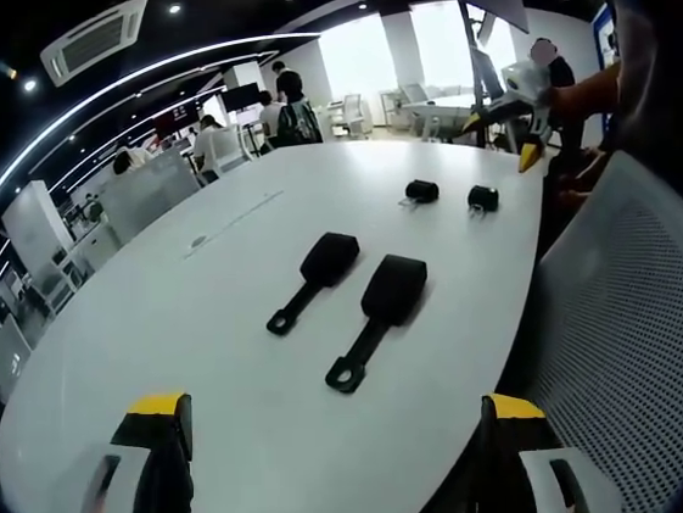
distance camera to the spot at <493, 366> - 0.182 metres.
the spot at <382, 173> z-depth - 0.550 metres.
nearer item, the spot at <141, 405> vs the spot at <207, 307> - The spot at <141, 405>.
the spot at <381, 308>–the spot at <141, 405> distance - 0.211 metres.
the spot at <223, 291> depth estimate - 0.341 metres.
